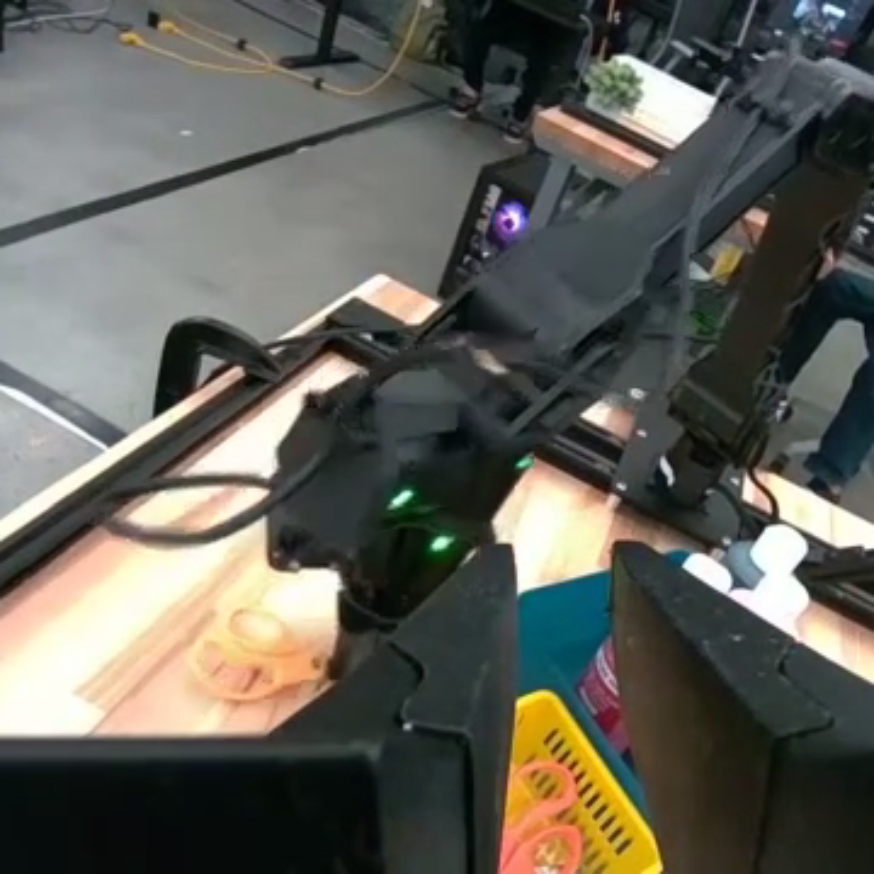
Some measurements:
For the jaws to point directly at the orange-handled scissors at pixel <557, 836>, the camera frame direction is down.
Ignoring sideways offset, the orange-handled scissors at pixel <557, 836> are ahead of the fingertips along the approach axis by 23.4 cm.
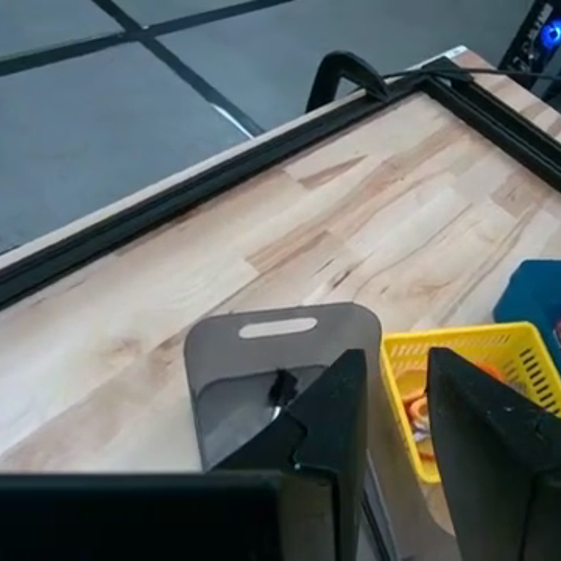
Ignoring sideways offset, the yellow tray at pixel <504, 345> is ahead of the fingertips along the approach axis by 30.9 cm.
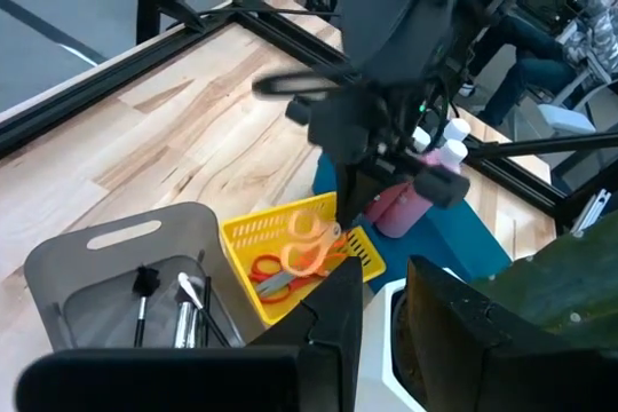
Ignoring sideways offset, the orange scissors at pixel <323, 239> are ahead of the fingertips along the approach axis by 30.1 cm.
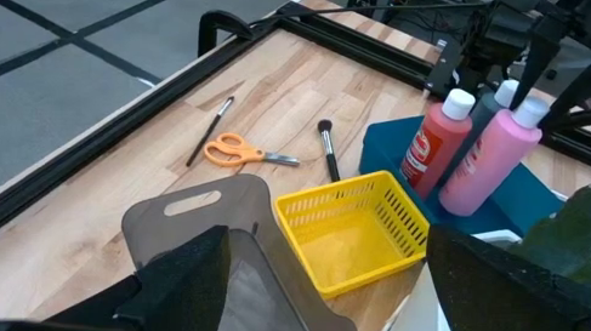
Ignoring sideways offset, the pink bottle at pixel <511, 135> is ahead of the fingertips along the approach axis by 28.8 cm.
